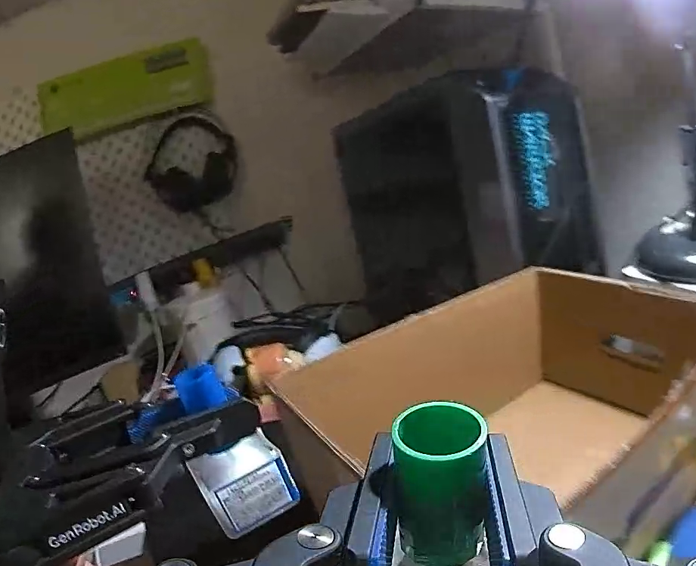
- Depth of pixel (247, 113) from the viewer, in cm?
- around 97.2 cm
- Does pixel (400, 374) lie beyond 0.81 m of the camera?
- no
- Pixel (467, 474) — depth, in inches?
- around 3.5 in
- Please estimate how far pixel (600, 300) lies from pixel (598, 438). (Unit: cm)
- around 15.2 cm
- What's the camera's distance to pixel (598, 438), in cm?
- around 42.0 cm
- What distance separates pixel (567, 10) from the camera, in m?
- around 0.583 m
